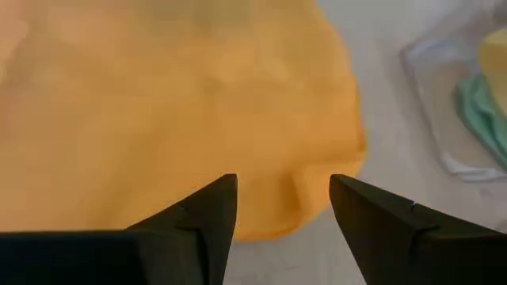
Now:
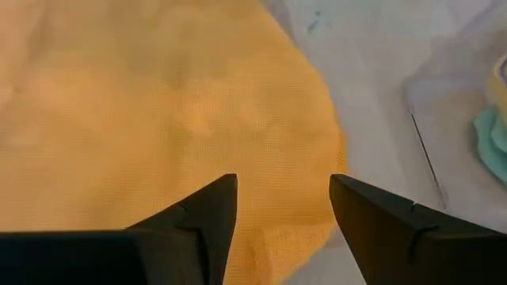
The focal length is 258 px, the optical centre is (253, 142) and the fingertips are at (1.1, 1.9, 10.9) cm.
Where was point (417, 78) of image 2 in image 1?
[417, 45]
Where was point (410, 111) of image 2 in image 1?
[410, 73]
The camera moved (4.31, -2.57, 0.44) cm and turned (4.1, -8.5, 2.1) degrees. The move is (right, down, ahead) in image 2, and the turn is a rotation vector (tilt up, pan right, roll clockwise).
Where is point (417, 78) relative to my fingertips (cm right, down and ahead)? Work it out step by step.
Match in image 1: (417, 45)
Lens distortion: small
With the camera's turn undone = (417, 45) rotated by (-4.1, 8.5, -2.1) degrees = (467, 49)
Parallax in x = 467 - 417 = 50 px
Pixels from centre = 467 - 253 = 214 px
Depth = (focal length × move right - pixels from centre × move ahead) / parallax = (258 × 4.31 - 214 × 0.44) / 50 = (1111.98 - 94.16) / 50 = 1017.82 / 50 = 20.4 cm
Right of the camera = (x - centre x) × depth / focal length = (417 - 253) × 20.4 / 258 = 13.0 cm
Down from the camera = (y - centre y) × depth / focal length = (78 - 142) × 20.4 / 258 = -5.1 cm
Offset = (right, down, depth) - fingertips = (13.0, -5.1, 20.4) - (1.1, 1.9, 10.9) = (11.9, -7.0, 9.5) cm
Between the fingers? no
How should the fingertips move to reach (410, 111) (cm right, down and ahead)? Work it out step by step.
Match in image 1: (410, 73)
Lens distortion: small
With the camera's turn undone = (410, 73) rotated by (-4.1, 8.5, -2.1) degrees = (462, 79)
Parallax in x = 462 - 410 = 52 px
Pixels from centre = 462 - 253 = 209 px
Depth = (focal length × move right - pixels from centre × move ahead) / parallax = (258 × 4.31 - 209 × 0.44) / 52 = (1111.98 - 91.96) / 52 = 1020.02 / 52 = 19.6 cm
Right of the camera = (x - centre x) × depth / focal length = (410 - 253) × 19.6 / 258 = 11.9 cm
Down from the camera = (y - centre y) × depth / focal length = (111 - 142) × 19.6 / 258 = -2.4 cm
Offset = (right, down, depth) - fingertips = (11.9, -2.4, 19.6) - (1.1, 1.9, 10.9) = (10.8, -4.3, 8.7) cm
Between the fingers? no
